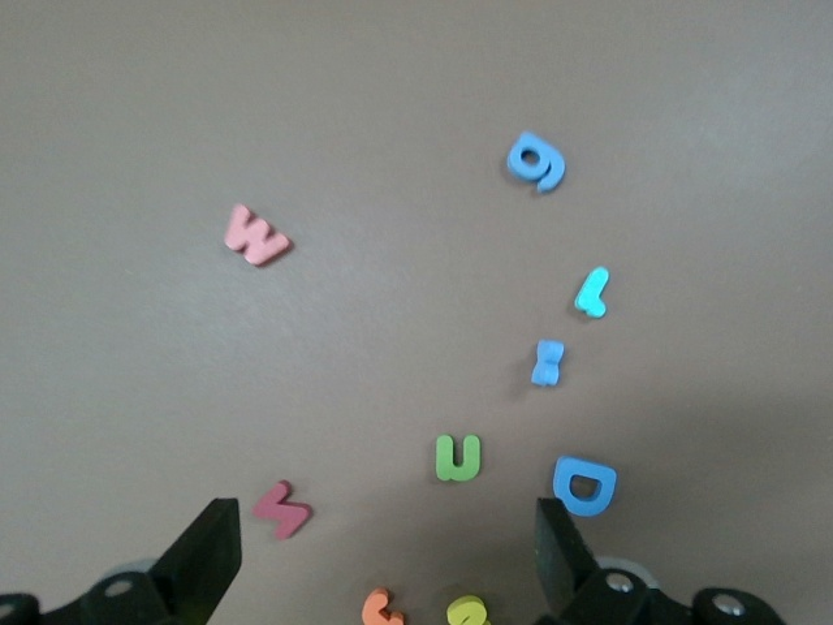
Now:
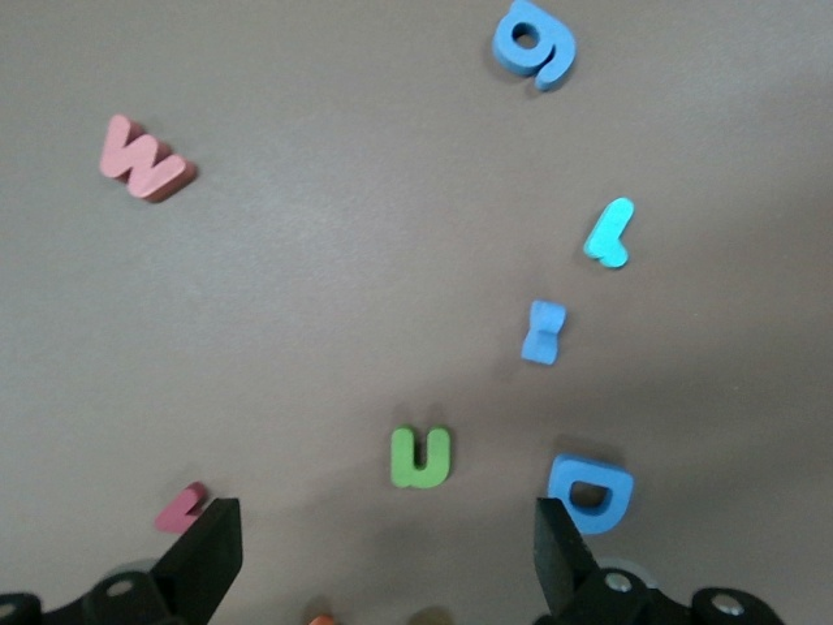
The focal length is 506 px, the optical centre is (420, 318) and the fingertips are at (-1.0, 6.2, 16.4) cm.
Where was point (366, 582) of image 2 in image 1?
[415, 559]
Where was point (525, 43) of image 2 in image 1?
[529, 161]
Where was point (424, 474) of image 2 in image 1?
[461, 470]
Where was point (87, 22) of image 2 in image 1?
[220, 139]
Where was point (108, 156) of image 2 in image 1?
[231, 234]
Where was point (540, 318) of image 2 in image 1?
[545, 352]
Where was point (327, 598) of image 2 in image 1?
[384, 573]
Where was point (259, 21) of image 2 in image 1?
[342, 141]
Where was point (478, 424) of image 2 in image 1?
[500, 432]
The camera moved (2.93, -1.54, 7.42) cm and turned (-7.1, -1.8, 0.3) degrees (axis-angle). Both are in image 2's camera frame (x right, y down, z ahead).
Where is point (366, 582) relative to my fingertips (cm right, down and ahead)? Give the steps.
In image 1: (415, 559)
Lens distortion: small
With the camera's turn undone = (415, 559) rotated by (7.1, 1.8, -0.3) degrees = (432, 486)
Shift in y = 486 - 582 = -96 px
Pixels from centre = 486 - 318 = 168 px
Depth = (focal length · move down - pixels from centre · move ahead) / shift = (506 · (-1.54) - 168 · 7.42) / (-96) = (-779.24 - 1246.56) / (-96) = -2025.8 / (-96) = 21.1 cm
Right of the camera = (x - centre x) · depth / focal length = (366 - 420) · 21.1 / 506 = -2.3 cm
Down from the camera = (y - centre y) · depth / focal length = (582 - 318) · 21.1 / 506 = 11.0 cm
From the fingertips = (right, down, depth) - fingertips = (-2.3, 11.0, 21.1) - (-1.0, 6.2, 16.4) = (-1.3, 4.8, 4.7) cm
Between the fingers? no
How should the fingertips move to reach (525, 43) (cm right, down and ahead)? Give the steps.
In image 1: (529, 161)
Lens distortion: small
With the camera's turn undone = (529, 161) rotated by (7.1, 1.8, -0.3) degrees = (550, 87)
Shift in y = 87 - 43 = 44 px
Pixels from centre = 87 - 318 = -231 px
Depth = (focal length · move down - pixels from centre · move ahead) / shift = (506 · (-1.54) - (-231) · 7.42) / 44 = (-779.24 - (-1714.02)) / 44 = 934.78 / 44 = 21.2 cm
Right of the camera = (x - centre x) · depth / focal length = (525 - 420) · 21.2 / 506 = 4.4 cm
Down from the camera = (y - centre y) · depth / focal length = (43 - 318) · 21.2 / 506 = -11.5 cm
From the fingertips = (right, down, depth) - fingertips = (4.4, -11.5, 21.2) - (-1.0, 6.2, 16.4) = (5.4, -17.7, 4.8) cm
Between the fingers? no
